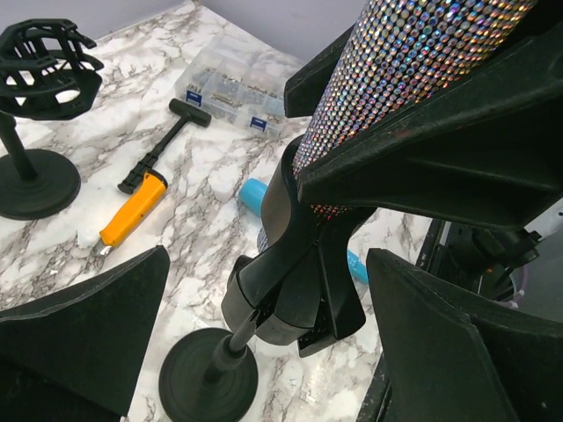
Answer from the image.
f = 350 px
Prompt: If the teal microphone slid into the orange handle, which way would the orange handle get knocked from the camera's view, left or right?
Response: Left.

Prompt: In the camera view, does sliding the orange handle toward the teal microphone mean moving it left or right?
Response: Right.

